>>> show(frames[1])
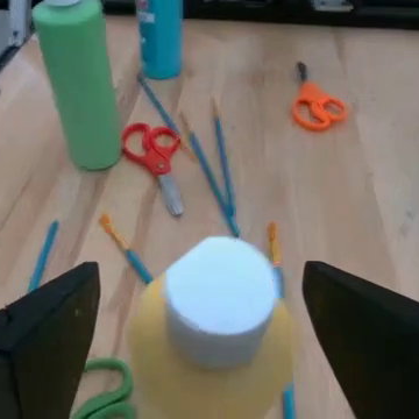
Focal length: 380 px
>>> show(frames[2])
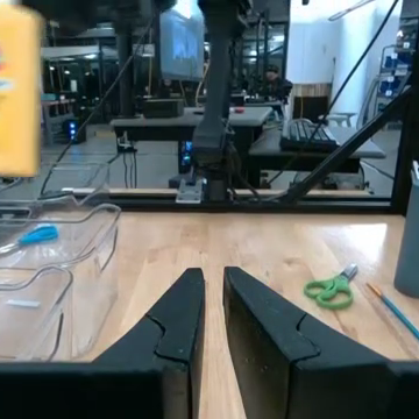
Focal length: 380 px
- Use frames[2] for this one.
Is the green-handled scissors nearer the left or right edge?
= right
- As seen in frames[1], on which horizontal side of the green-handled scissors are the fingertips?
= right
